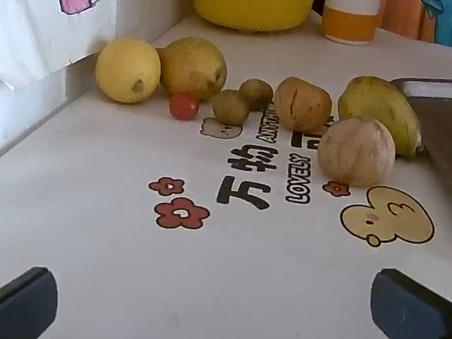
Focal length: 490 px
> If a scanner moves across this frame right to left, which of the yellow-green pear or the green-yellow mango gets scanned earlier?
The green-yellow mango
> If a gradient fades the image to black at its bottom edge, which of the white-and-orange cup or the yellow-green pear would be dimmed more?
The yellow-green pear
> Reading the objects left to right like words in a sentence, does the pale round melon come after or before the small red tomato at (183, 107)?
After
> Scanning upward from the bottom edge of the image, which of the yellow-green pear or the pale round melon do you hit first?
The pale round melon
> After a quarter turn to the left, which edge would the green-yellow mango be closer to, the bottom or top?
Top
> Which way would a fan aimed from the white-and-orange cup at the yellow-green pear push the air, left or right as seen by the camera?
Left
